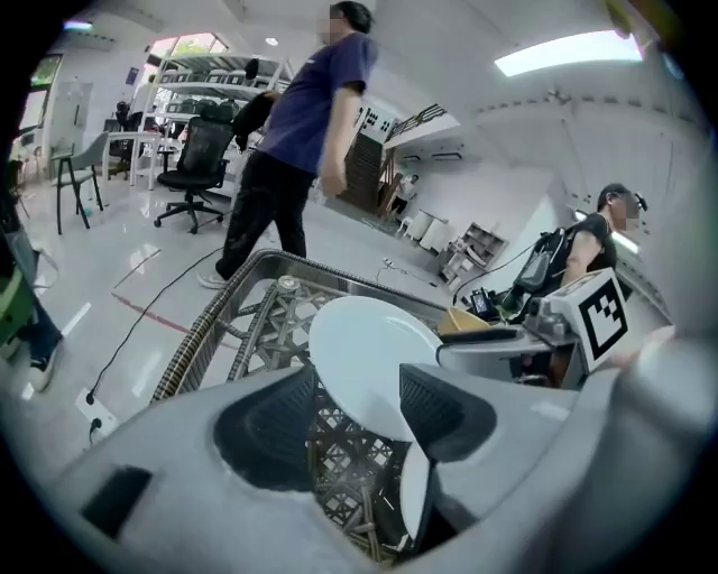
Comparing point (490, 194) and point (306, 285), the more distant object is point (490, 194).
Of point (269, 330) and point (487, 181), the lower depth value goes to point (269, 330).
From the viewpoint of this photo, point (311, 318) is 0.2m away.
